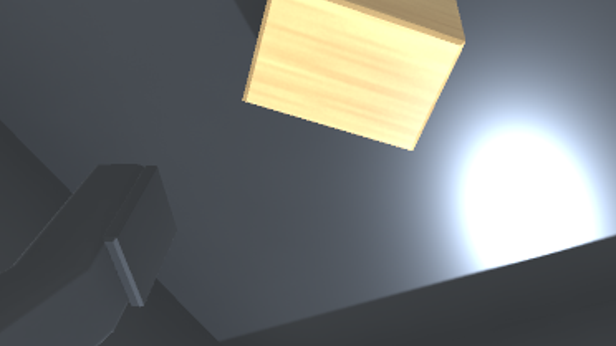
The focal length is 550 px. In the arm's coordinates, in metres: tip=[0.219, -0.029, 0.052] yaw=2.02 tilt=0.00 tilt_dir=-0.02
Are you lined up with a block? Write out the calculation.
Block: at (353, 48)
Spot straight below the gripper: (397, 103)
Error right in the image ≈ -0.010 m
Error up in the image ≈ 0.015 m
Image right, in the arm's axes = (cos(yaw), sin(yaw)) = (cos(2.02), sin(2.02)) = (-0.434, 0.901)
Image up, in the arm's axes = (-sin(yaw), cos(yaw)) = (-0.901, -0.434)
Move = error right × image right + error up × image up = -0.010 × (-0.434, 0.901) + 0.015 × (-0.901, -0.434) = (-0.009, -0.016) m
Goal = tip + move = (0.219, -0.029) + (-0.009, -0.016) = (0.210, -0.045) m
Distance to move = √((-0.009)² + (-0.016)²) = 0.018 m
Lined up (within 0.02 m)? 0.018 < 0.02, so yes
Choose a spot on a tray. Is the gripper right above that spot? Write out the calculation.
Tray: at (525, 153)
Spot straight below the gripper: (397, 103)
Error right in the image ≈ 0.039 m
Error up in the image ≈ -0.036 m
Image right, in the arm's axes = (cos(yaw), sin(yaw)) = (cos(2.02), sin(2.02)) = (-0.434, 0.901)
Image up, in the arm's axes = (-sin(yaw), cos(yaw)) = (-0.901, -0.434)
Move = error right × image right + error up × image up = 0.039 × (-0.434, 0.901) + (-0.036) × (-0.901, -0.434) = (0.016, 0.051) m
Goal = tip + move = (0.219, -0.029) + (0.016, 0.051) = (0.235, 0.022) m
Distance to move = √(0.016² + 0.051²) = 0.053 m
Lined up (within 0.02 m)? 0.053 ≥ 0.02, so no
